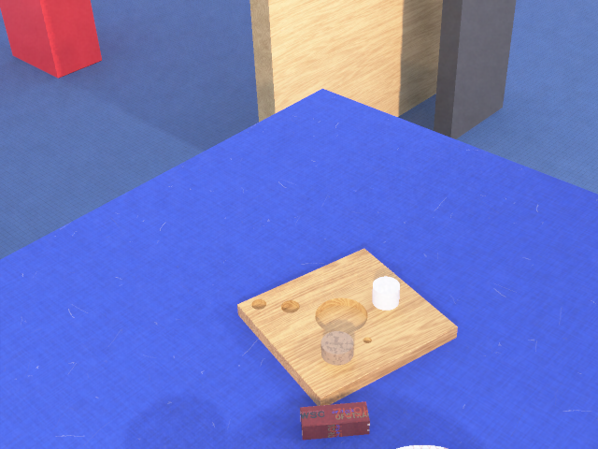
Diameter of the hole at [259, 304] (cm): 1.5 cm
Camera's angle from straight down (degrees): 54 deg
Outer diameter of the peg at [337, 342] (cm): 3.0 cm
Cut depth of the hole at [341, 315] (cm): 1.0 cm
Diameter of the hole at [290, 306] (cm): 1.9 cm
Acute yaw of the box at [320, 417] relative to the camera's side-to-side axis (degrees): 5 deg
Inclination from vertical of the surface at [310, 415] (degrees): 90 deg
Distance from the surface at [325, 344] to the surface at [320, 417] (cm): 7.8 cm
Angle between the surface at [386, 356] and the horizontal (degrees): 1 deg
